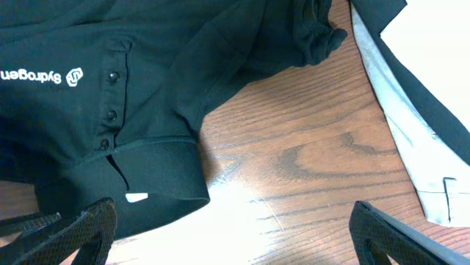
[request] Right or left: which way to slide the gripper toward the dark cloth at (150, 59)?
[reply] Left, judging by the image.
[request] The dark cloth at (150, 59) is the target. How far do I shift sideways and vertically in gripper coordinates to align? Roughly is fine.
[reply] Move the gripper 10 cm left and 3 cm up.
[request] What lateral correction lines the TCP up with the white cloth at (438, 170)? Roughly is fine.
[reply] About 22 cm right.
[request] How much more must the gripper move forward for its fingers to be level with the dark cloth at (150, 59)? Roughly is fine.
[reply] It's 22 cm.
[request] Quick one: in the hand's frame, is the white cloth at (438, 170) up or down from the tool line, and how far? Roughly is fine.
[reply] You'd move 7 cm down.
